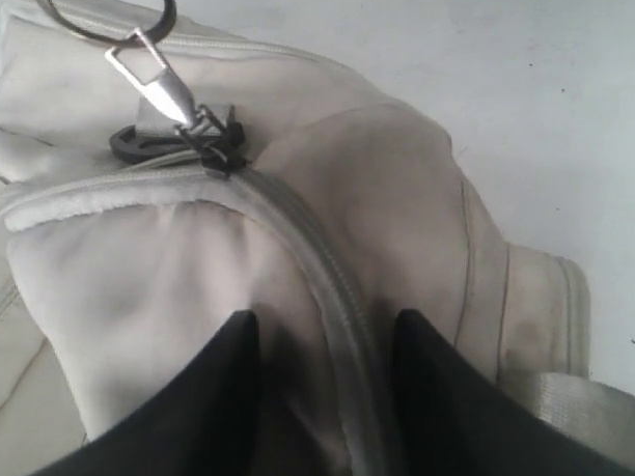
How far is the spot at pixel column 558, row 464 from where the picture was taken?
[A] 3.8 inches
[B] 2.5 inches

B

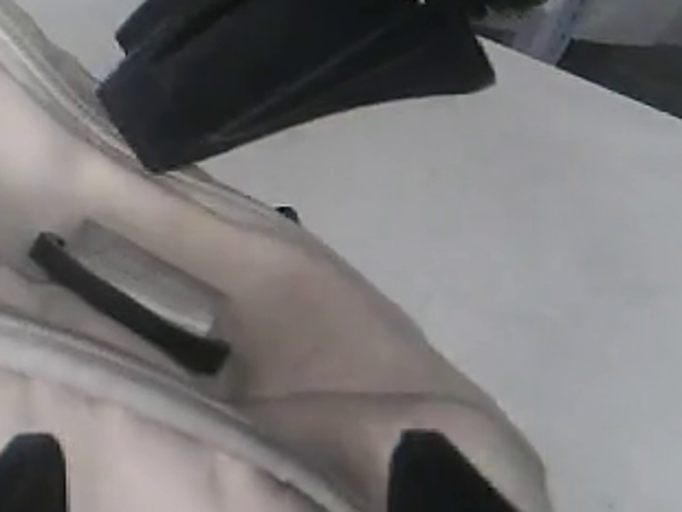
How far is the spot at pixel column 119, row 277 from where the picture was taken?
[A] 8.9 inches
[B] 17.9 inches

A

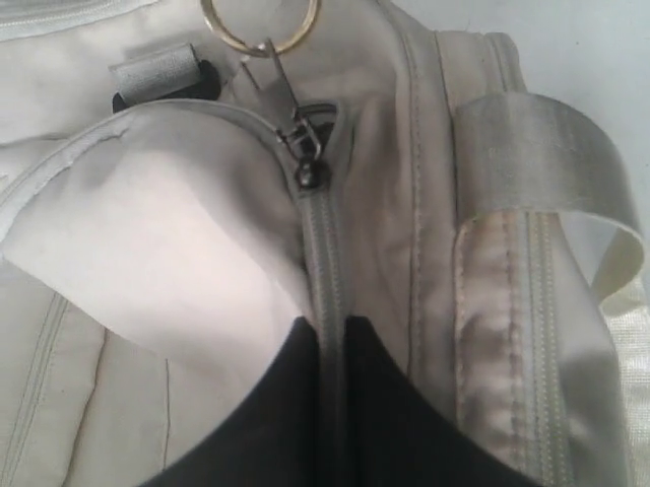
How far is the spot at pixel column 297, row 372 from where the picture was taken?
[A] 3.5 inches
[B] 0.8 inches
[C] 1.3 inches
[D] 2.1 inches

A

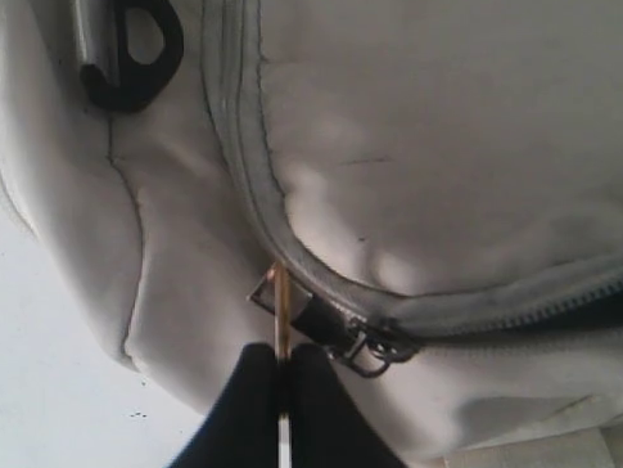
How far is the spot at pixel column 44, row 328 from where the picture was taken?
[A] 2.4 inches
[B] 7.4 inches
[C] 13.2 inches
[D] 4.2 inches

C

